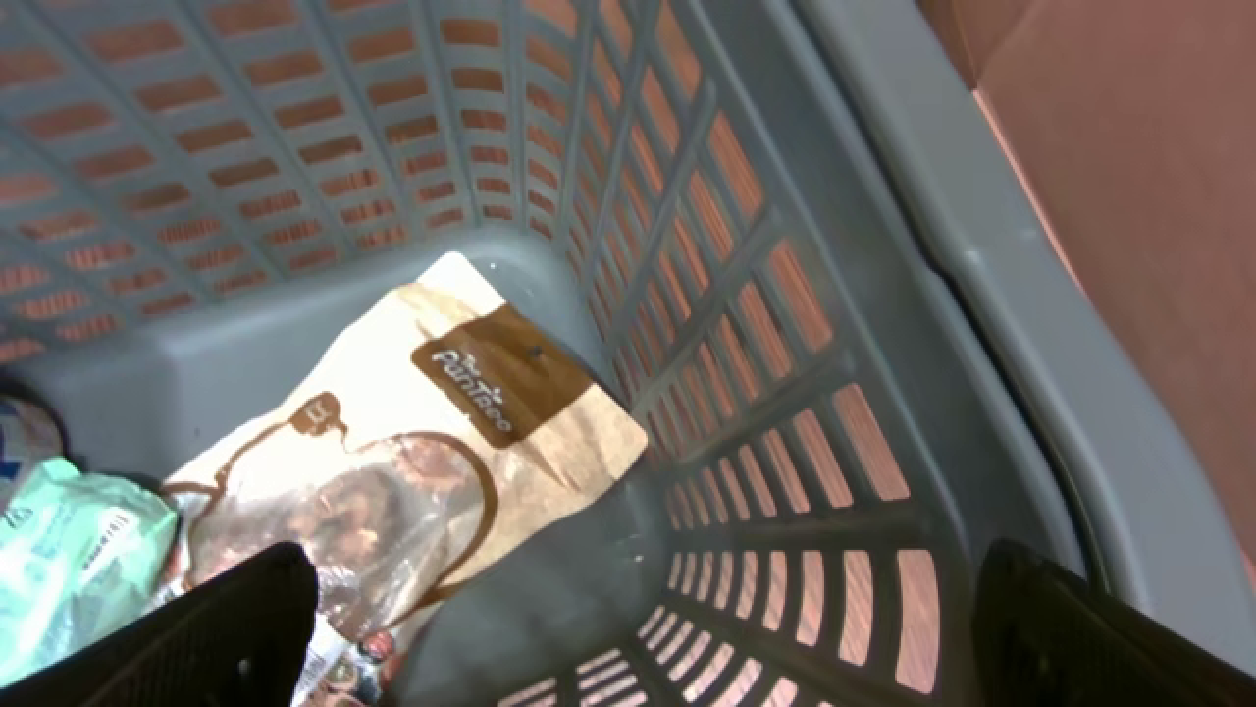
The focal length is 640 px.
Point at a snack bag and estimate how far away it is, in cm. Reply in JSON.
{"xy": [446, 438], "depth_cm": 29.2}
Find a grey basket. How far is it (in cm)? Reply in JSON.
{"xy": [713, 175], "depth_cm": 15.5}
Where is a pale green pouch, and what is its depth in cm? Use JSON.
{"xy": [85, 523], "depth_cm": 26.8}
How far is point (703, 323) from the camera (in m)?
0.192
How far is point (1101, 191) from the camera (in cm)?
41.1
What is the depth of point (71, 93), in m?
0.196
